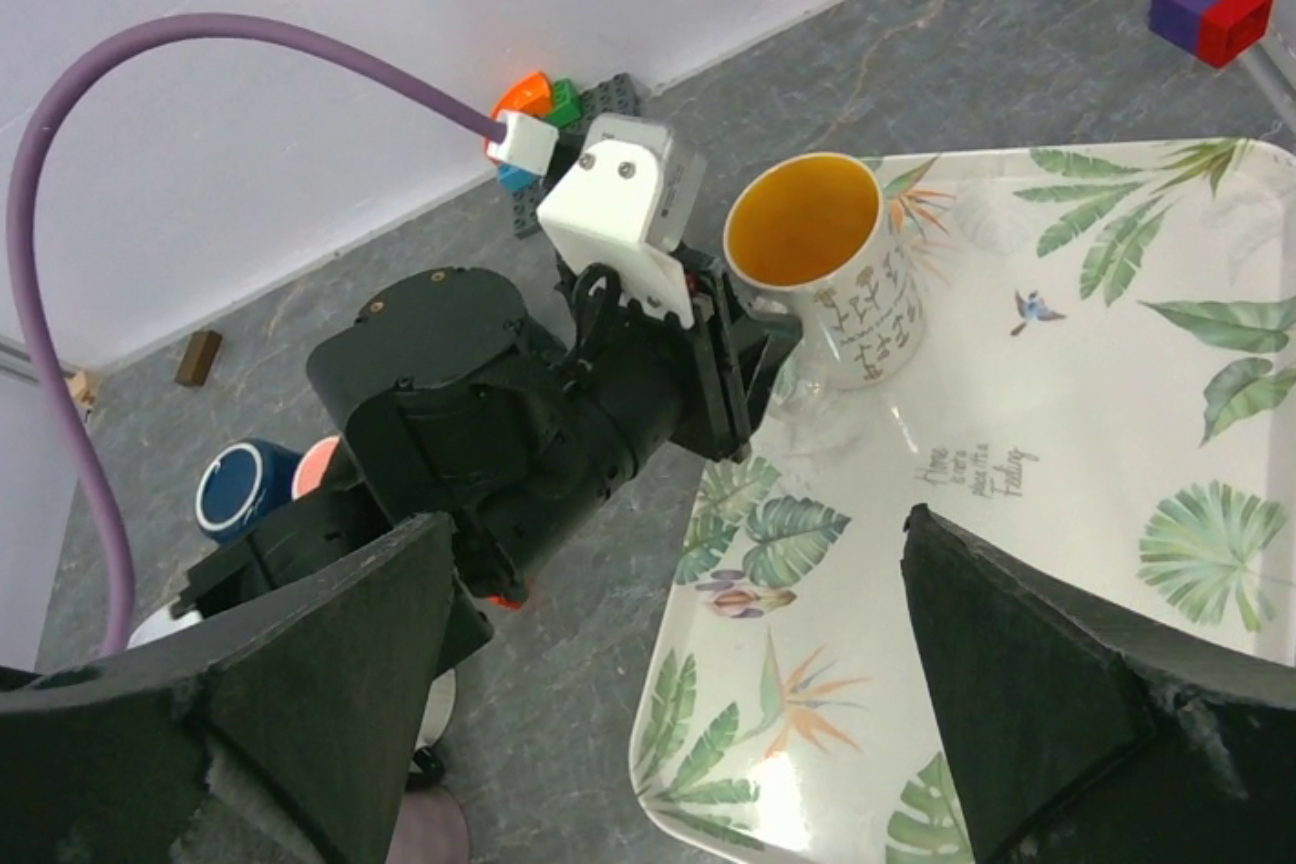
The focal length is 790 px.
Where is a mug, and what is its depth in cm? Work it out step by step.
Location: (810, 237)
Edges: (763, 173), (910, 356)
Span in pixels = √((910 - 763)² + (356 - 173)²) = 235 px
Actual span ≈ 14.0 cm
Depth = focal length × actual span / span in pixels = 790 × 14.0 / 235 = 47.1 cm
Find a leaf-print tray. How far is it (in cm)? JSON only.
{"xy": [1089, 418], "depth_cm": 42.7}
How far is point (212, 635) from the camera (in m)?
0.088
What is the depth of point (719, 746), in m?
0.448
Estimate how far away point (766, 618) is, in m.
0.462
